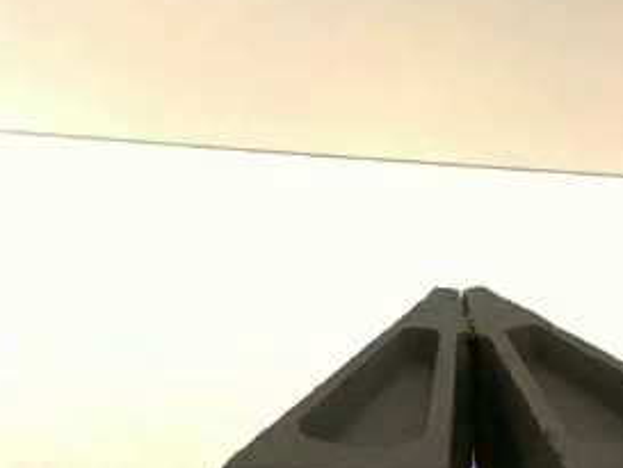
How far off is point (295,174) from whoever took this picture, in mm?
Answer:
721 millimetres
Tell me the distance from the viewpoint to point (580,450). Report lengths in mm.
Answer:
89 millimetres
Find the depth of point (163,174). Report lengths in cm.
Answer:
71.2 centimetres
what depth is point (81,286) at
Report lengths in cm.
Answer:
63.1 centimetres
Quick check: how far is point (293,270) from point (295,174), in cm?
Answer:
9.6 centimetres
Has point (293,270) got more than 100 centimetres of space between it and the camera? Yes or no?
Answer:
no
